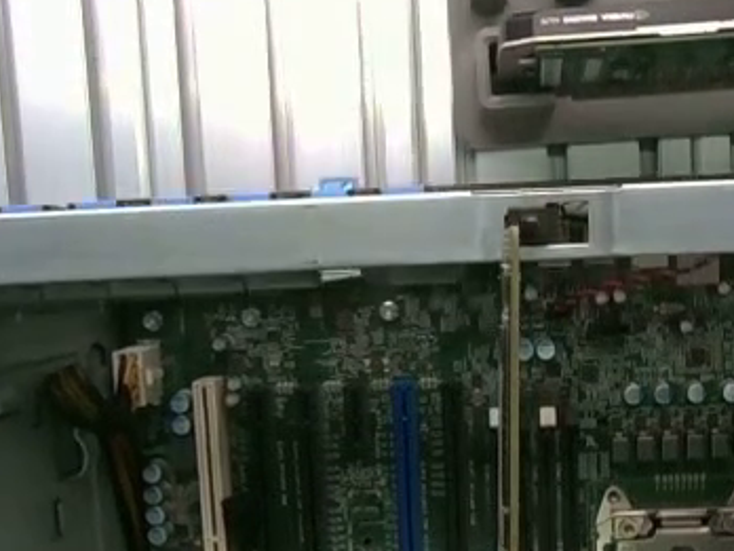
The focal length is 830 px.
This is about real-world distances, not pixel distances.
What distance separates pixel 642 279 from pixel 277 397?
163 mm

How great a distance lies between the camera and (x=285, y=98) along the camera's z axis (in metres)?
0.370

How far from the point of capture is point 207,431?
353 mm

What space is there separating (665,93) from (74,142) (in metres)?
0.252

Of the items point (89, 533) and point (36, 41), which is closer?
point (89, 533)

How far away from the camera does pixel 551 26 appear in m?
0.283

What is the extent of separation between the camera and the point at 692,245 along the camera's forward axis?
0.624 feet

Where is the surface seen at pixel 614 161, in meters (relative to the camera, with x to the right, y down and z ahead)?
(0.107, -0.049, 0.355)

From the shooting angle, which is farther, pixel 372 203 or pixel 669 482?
pixel 669 482

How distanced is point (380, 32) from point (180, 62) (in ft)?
0.285

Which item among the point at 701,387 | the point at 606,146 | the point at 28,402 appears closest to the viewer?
the point at 28,402

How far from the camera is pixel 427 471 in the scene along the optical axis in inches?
13.83

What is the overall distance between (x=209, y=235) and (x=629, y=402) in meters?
0.202

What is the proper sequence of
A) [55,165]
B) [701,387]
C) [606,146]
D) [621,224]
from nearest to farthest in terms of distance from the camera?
[621,224] → [701,387] → [606,146] → [55,165]

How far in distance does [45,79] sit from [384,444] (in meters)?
0.215

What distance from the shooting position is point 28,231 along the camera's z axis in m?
0.211

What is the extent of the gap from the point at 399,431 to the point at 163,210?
0.570 feet

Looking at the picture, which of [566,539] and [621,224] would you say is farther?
[566,539]

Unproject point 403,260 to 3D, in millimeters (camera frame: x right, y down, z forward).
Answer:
(9, -3, 199)

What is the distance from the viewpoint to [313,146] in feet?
1.209

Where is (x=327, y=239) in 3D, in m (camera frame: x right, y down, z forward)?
(-0.009, -0.008, 0.202)

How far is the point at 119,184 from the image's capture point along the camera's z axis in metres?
0.380

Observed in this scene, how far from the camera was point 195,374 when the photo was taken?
0.365 m
